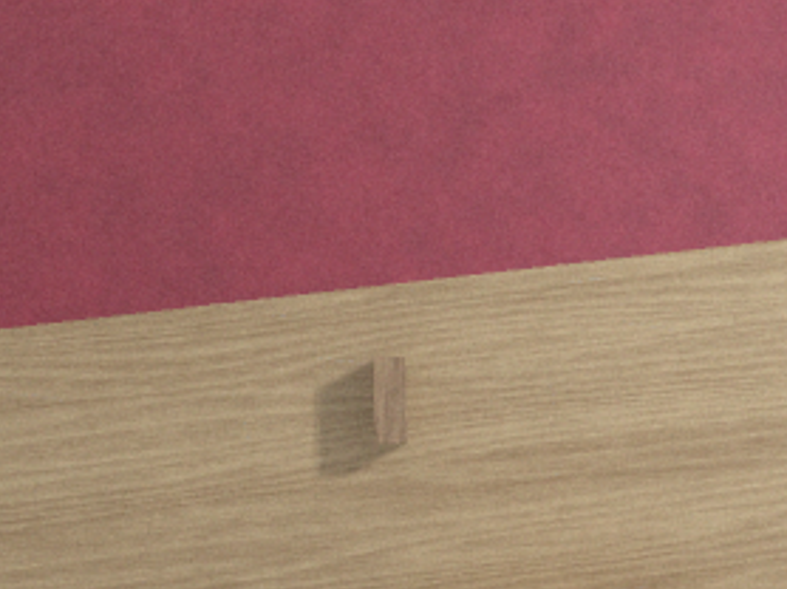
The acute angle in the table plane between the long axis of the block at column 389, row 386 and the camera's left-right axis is 89°.
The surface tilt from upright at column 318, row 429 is 90°.
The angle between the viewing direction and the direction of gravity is 7°.
